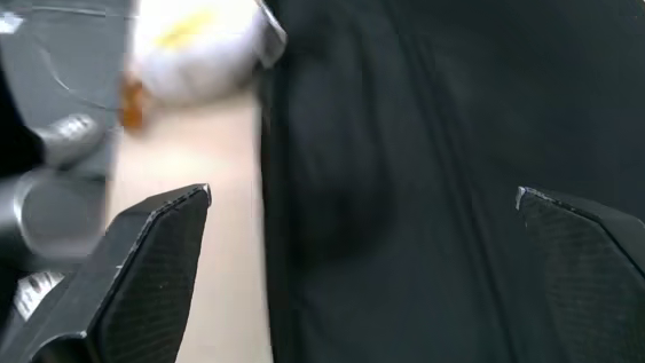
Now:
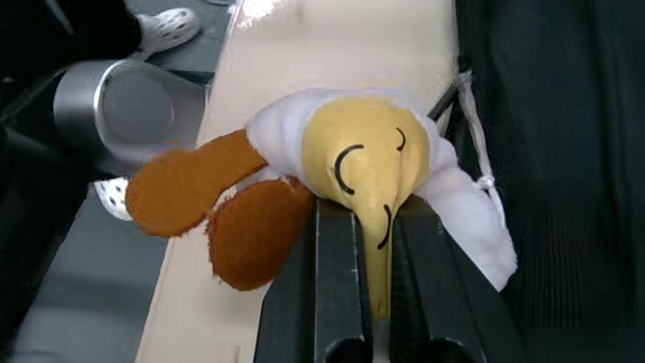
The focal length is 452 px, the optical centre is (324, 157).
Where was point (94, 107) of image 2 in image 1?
[18, 222]
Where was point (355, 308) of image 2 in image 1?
on the gripper
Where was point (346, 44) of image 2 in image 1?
[204, 129]
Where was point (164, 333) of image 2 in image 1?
hidden
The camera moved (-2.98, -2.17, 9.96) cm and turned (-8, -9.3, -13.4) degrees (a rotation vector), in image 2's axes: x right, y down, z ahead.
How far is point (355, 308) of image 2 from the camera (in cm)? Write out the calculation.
Match in image 1: it moves with the camera, so can't triangulate
Estimated depth ≈ 6.3 cm
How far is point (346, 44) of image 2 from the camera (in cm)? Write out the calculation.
Match in image 1: (204, 129)
Lens distortion: small
With the camera's turn undone = (204, 129) rotated by (8, 9.3, 13.4) degrees = (295, 48)
Parallax in x = 295 - 346 = -51 px
Pixels from centre = 295 - 324 = -29 px
Depth = (focal length * move right - pixels from centre * move ahead) / parallax = (452 * (-2.98) - (-29) * 9.96) / (-51) = (-1346.96 - (-288.84)) / (-51) = -1058.12 / (-51) = 20.7 cm
